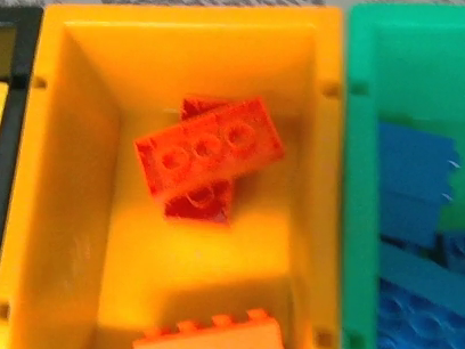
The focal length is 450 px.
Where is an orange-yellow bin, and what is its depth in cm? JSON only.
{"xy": [96, 270], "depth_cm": 22.3}
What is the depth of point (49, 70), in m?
0.174
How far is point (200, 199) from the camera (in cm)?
21.4
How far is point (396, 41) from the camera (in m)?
0.169
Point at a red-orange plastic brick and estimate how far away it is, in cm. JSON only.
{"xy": [228, 348], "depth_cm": 18.9}
